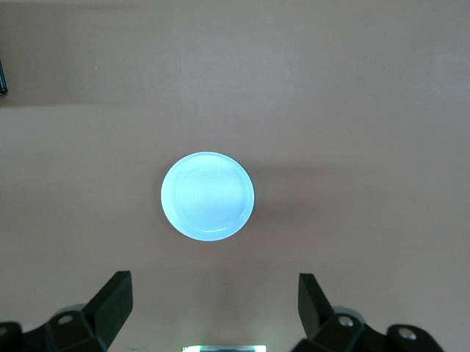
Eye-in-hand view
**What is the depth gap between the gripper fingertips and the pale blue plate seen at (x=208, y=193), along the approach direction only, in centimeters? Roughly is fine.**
The axial distance from the jaws to the pale blue plate seen at (x=208, y=193) is 42 centimeters.

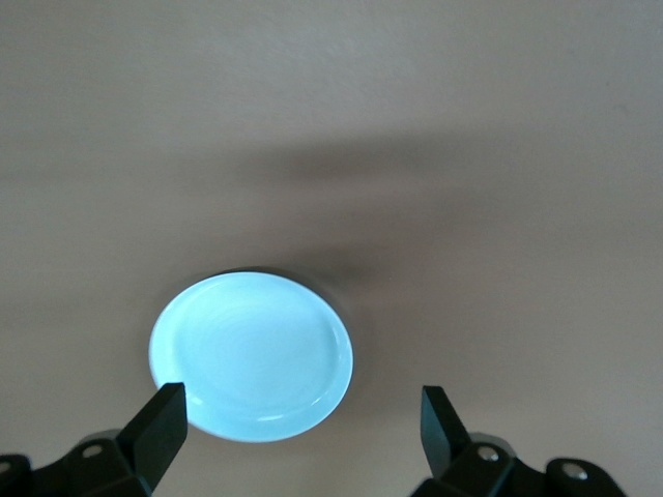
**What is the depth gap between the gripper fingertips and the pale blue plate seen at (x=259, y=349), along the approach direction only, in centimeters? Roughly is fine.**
The axial distance from the jaws to the pale blue plate seen at (x=259, y=349) is 22 centimeters.

